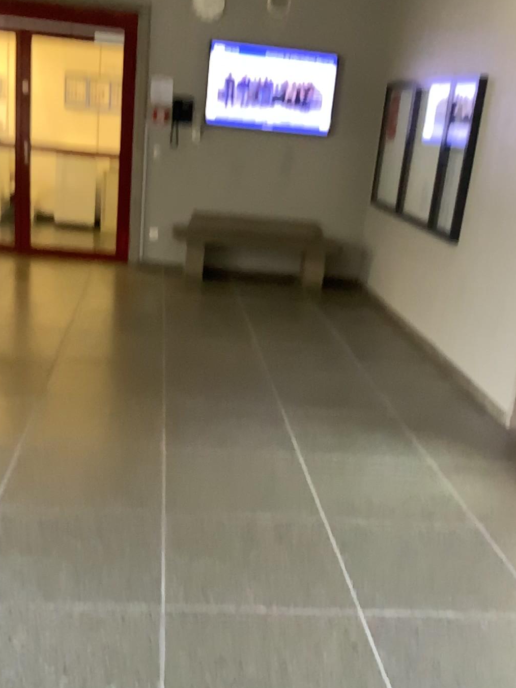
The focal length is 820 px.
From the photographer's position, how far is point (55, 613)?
258 cm

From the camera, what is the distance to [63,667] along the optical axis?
2.34 meters

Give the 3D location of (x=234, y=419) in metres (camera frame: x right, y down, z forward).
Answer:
(-0.12, 0.40, 4.31)

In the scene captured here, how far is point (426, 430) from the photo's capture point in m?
4.43

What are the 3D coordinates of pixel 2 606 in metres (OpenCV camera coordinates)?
(-0.82, 0.84, 2.59)

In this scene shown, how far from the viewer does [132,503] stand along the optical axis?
3327 mm

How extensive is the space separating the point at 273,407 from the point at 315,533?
53.6 inches

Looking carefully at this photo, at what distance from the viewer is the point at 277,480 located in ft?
12.0

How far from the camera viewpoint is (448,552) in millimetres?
3196

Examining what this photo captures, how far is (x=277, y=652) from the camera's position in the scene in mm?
2502

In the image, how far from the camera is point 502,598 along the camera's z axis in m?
2.91

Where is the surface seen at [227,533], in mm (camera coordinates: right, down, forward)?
(-119, 741, 3167)

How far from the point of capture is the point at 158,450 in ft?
12.6
